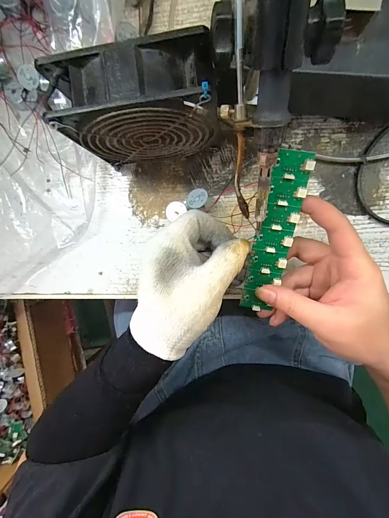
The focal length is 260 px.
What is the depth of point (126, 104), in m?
0.20
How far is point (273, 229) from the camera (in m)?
0.21
